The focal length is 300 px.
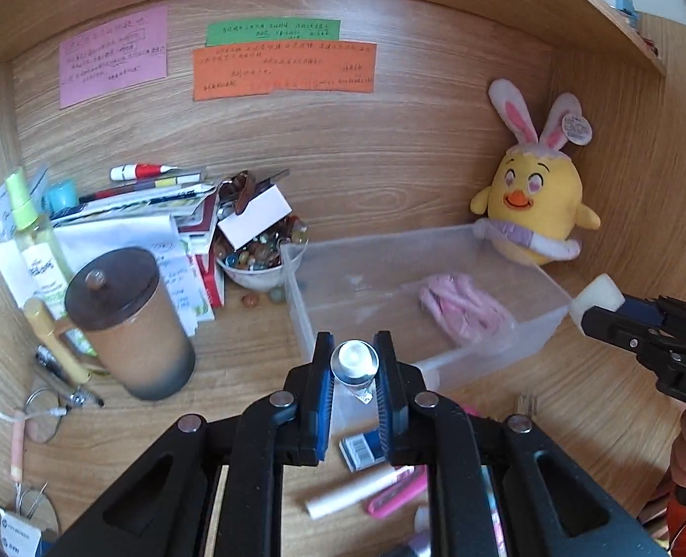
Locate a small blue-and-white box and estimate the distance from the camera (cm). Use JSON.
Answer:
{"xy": [361, 450], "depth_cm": 20.5}

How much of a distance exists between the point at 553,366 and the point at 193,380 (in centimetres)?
37.1

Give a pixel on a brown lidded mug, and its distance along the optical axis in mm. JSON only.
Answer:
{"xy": [131, 326], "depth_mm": 174}

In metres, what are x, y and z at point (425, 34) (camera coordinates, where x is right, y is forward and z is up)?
(0.100, 0.274, 0.301)

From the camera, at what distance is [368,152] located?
1.195ft

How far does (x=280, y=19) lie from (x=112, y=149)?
238mm

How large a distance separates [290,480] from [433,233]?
284mm

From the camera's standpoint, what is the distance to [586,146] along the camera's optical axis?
1.038 feet

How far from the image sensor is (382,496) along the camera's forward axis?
0.579ft

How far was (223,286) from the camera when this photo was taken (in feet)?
1.083

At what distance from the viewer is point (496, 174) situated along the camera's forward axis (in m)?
0.403

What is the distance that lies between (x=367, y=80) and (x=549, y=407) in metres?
0.411

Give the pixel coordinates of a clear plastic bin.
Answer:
[306, 301]

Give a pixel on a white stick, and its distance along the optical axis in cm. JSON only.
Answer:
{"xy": [356, 489], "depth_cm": 17.5}

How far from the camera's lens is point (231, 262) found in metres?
0.300

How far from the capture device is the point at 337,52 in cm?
27.1

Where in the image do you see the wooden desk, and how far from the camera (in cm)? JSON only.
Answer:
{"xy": [257, 341], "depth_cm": 29.3}

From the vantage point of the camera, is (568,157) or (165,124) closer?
(165,124)

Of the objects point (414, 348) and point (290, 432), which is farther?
point (414, 348)

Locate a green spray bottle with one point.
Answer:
(35,242)

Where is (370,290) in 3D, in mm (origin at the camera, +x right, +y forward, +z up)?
(31, 343, -13)

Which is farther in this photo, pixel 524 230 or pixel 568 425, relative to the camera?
pixel 524 230

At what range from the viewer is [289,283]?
24.5 centimetres
